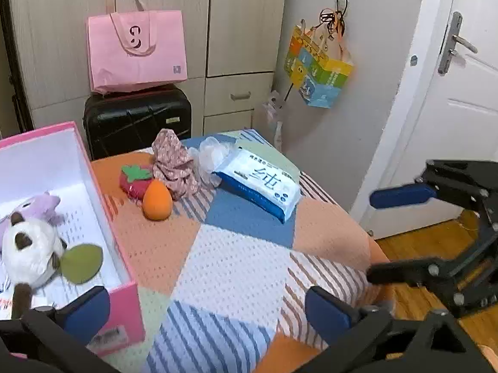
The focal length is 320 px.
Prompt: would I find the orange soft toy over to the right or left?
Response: left

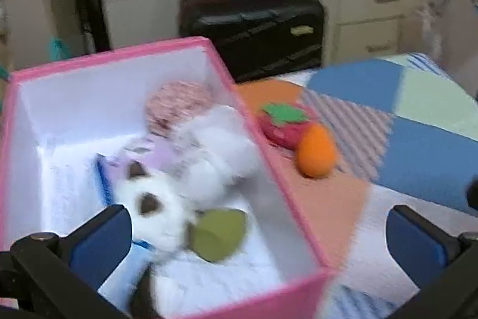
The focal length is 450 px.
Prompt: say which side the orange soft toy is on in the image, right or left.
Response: right

